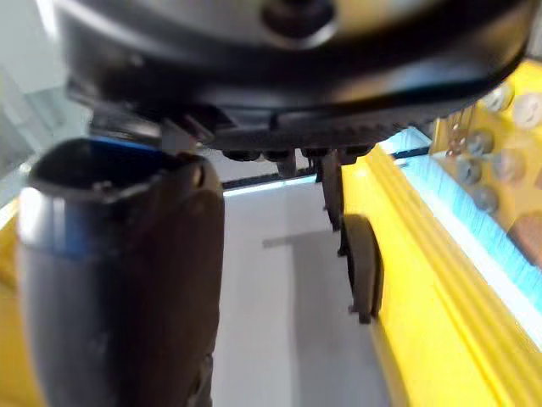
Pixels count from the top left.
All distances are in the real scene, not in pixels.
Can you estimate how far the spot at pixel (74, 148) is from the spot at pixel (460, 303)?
Roughly 9.9 in

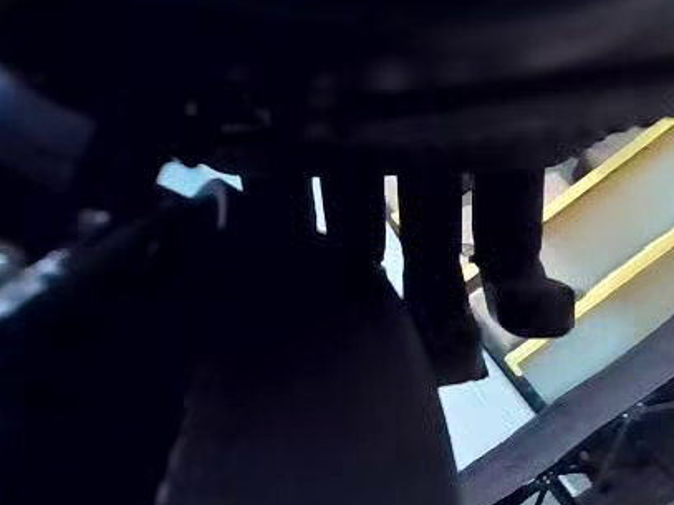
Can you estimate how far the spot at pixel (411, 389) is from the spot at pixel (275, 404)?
Roughly 0.7 in

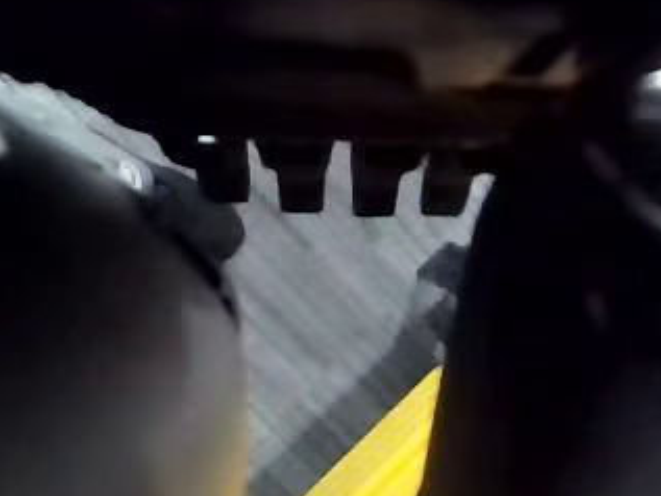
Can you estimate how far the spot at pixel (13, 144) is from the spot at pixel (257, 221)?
Roughly 24.4 in

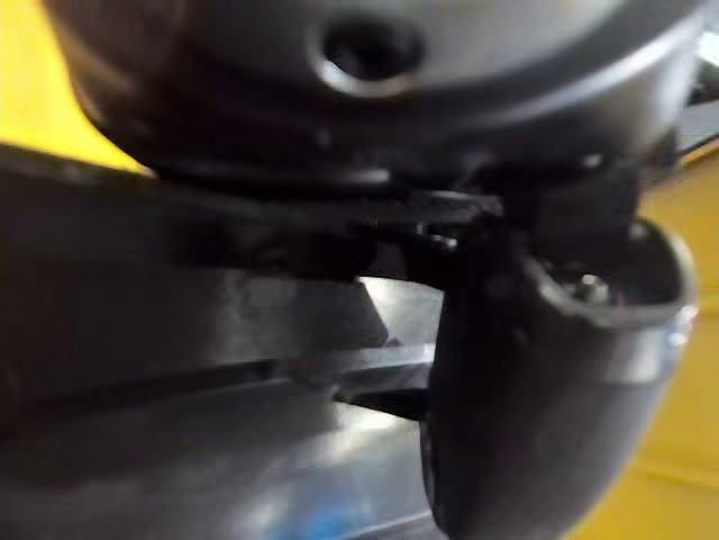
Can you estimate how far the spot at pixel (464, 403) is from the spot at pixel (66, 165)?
Roughly 3.4 in

